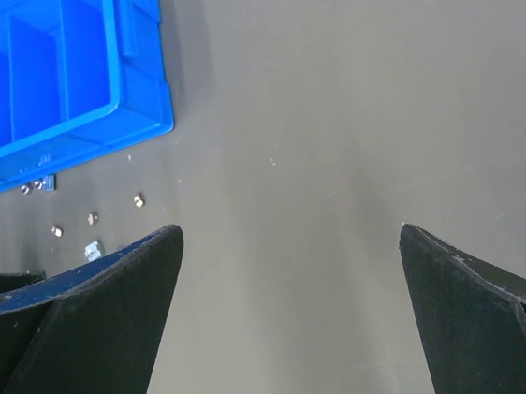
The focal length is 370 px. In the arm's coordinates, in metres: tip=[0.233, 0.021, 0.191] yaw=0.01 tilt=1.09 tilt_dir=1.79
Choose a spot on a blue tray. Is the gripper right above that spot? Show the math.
Blue tray: at (86, 92)
Going straight down, the gripper lands at: (367, 240)
Error right in the image: about -0.299 m
Error up in the image: about 0.161 m
Image right, in the arm's axes = (cos(yaw), sin(yaw)) = (cos(0.01), sin(0.01)) = (1.000, 0.010)
Image up, in the arm's axes = (-sin(yaw), cos(yaw)) = (-0.010, 1.000)
Move = error right * image right + error up * image up = -0.299 * (1.000, 0.010) + 0.161 * (-0.010, 1.000) = (-0.301, 0.158) m
Target = tip + move = (0.233, 0.021) + (-0.301, 0.158) = (-0.068, 0.179) m
Length of the move = sqrt((-0.301)^2 + 0.158^2) = 0.340 m
Lined up (within 0.02 m)? 0.340 >= 0.02, so no
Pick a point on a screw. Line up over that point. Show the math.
Screw: at (138, 199)
Going straight down, the gripper lands at: (367, 240)
Error right in the image: about -0.252 m
Error up in the image: about 0.044 m
Image right, in the arm's axes = (cos(yaw), sin(yaw)) = (cos(0.01), sin(0.01)) = (1.000, 0.010)
Image up, in the arm's axes = (-sin(yaw), cos(yaw)) = (-0.010, 1.000)
Move = error right * image right + error up * image up = -0.252 * (1.000, 0.010) + 0.044 * (-0.010, 1.000) = (-0.252, 0.041) m
Target = tip + move = (0.233, 0.021) + (-0.252, 0.041) = (-0.019, 0.062) m
Length of the move = sqrt((-0.252)^2 + 0.041^2) = 0.255 m
Lined up before the move (within 0.02 m)? 0.255 >= 0.02, so no
